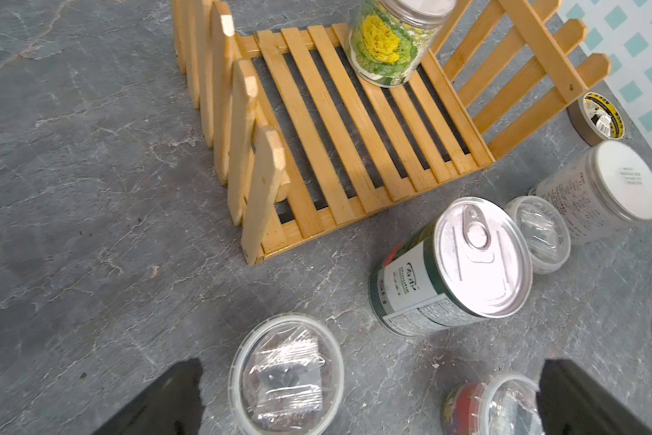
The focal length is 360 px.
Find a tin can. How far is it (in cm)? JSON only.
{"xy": [455, 278], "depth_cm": 22.0}
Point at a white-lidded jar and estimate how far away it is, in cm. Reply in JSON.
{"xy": [605, 192], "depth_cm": 34.5}
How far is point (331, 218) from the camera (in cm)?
31.4
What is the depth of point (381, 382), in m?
0.291
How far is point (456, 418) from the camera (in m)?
0.276
